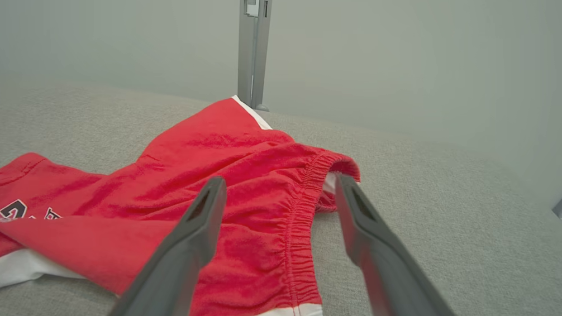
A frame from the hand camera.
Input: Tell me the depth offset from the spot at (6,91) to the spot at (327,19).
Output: about 7.9 in
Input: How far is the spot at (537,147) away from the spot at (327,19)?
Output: about 24.5 in
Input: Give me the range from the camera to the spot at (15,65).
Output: about 28.0 in
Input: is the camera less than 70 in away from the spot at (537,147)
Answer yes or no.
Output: yes
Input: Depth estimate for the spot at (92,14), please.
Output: about 24.4 in
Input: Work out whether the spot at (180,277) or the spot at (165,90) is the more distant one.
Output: the spot at (165,90)
